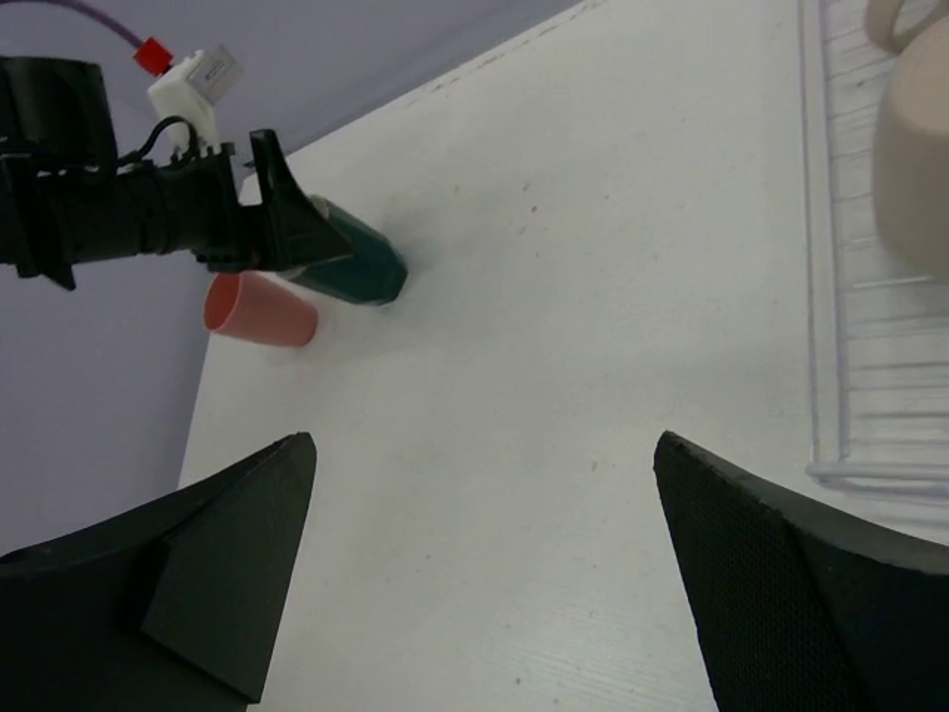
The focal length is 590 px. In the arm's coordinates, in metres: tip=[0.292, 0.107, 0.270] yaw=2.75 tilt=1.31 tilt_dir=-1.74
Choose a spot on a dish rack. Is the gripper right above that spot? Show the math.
Dish rack: at (878, 312)
Going straight down, the gripper lands at: (767, 517)
Error right in the image ≈ 0.077 m
Error up in the image ≈ 0.107 m
Image right, in the arm's axes = (cos(yaw), sin(yaw)) = (cos(2.75), sin(2.75)) = (-0.924, 0.382)
Image up, in the arm's axes = (-sin(yaw), cos(yaw)) = (-0.382, -0.924)
Move = error right * image right + error up * image up = 0.077 * (-0.924, 0.382) + 0.107 * (-0.382, -0.924) = (-0.112, -0.069) m
New position = tip + move = (0.292, 0.107) + (-0.112, -0.069) = (0.180, 0.038) m
Distance to move = sqrt((-0.112)^2 + (-0.069)^2) = 0.132 m
Lined up (within 0.02 m)? 0.132 >= 0.02, so no
